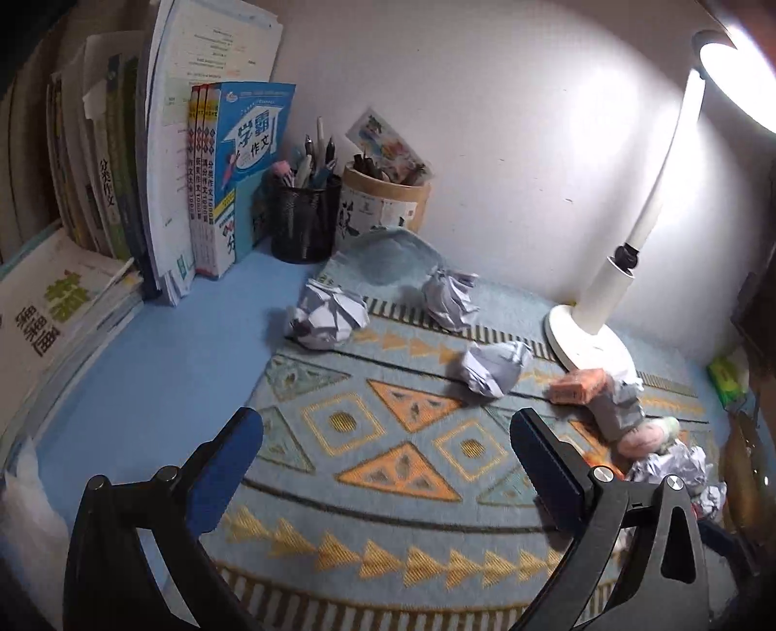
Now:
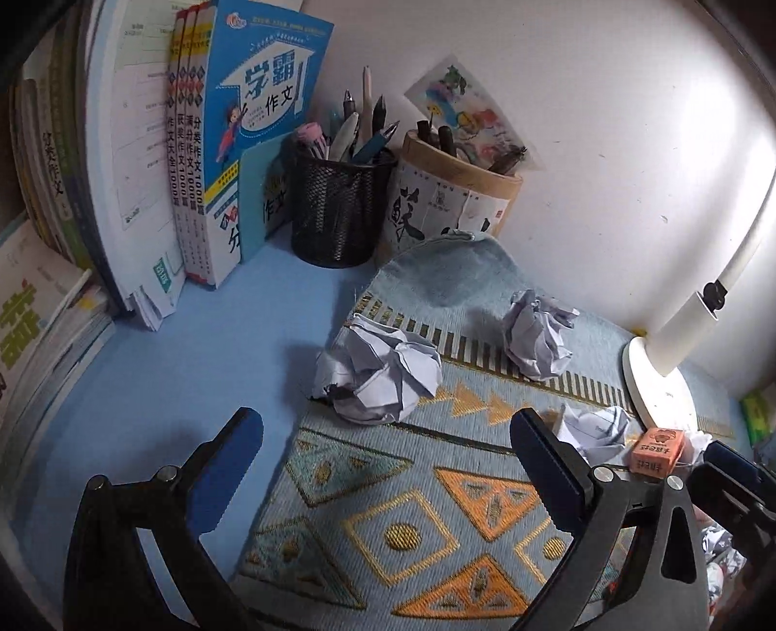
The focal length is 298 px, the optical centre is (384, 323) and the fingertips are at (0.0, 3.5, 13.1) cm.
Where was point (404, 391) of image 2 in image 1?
[338, 318]
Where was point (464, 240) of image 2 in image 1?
[383, 233]
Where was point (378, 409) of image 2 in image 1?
[323, 332]
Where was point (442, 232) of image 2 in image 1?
[370, 229]
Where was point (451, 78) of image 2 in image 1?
[372, 124]
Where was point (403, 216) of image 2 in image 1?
[345, 221]
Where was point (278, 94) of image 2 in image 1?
[259, 141]
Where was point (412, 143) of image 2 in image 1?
[347, 171]
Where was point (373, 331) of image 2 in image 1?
[320, 287]
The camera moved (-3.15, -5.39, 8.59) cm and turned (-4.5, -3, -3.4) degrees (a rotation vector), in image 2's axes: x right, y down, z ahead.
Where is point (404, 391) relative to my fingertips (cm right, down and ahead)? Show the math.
Match in image 1: (338, 318)
Lens distortion: small
With the camera's turn undone = (338, 318) rotated by (4.5, 3, 3.4) degrees = (355, 292)
Shift in y = 292 - 391 = -99 px
Pixels from centre = 292 - 323 = -31 px
Depth = (focal length × move down - pixels from centre × move ahead) / shift = (298 × (-5.39) - (-31) × 8.59) / (-99) = (-1606.22 - (-266.29)) / (-99) = -1339.93 / (-99) = 13.5 cm
Right of the camera = (x - centre x) × depth / focal length = (404 - 384) × 13.5 / 298 = 0.9 cm
Down from the camera = (y - centre y) × depth / focal length = (391 - 323) × 13.5 / 298 = 3.1 cm
Offset = (right, down, depth) - fingertips = (0.9, 3.1, 13.5) - (0.0, 3.5, 13.1) = (0.9, -0.4, 0.4) cm
Is that point where the fingertips would close? maybe
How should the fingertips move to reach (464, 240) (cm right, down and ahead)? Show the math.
Match in image 1: (383, 233)
Lens distortion: small
With the camera's turn undone = (383, 233) rotated by (4.5, 3, 3.4) degrees = (405, 207)
Shift in x = 405 - 464 = -59 px
Pixels from centre = 405 - 384 = 21 px
Depth = (focal length × move right - pixels from centre × move ahead) / shift = (298 × (-3.15) - 21 × 8.59) / (-59) = (-938.7 - 180.39) / (-59) = -1119.09 / (-59) = 19.0 cm
Right of the camera ≈ 5.4 cm
Down from the camera ≈ -5.5 cm
Offset = (right, down, depth) - fingertips = (5.4, -5.5, 19.0) - (0.0, 3.5, 13.1) = (5.4, -9.0, 5.9) cm
Is that point where the fingertips would close? no
